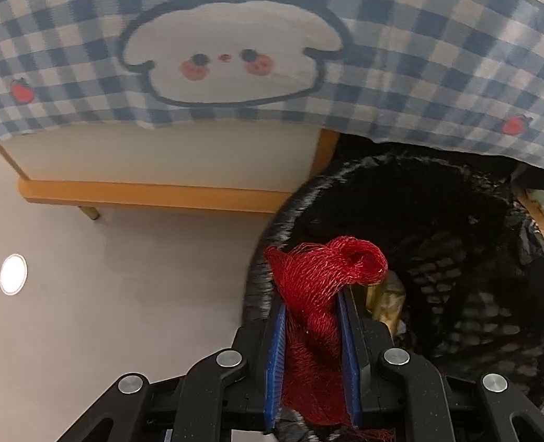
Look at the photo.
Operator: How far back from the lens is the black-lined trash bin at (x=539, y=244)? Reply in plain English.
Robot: It's 220 millimeters away.
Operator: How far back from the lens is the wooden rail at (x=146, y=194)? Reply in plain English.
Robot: 345 millimeters or so.
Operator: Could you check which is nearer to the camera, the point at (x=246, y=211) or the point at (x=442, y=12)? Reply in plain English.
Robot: That would be the point at (x=442, y=12).
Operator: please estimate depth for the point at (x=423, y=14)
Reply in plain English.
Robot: 118 millimeters, roughly.
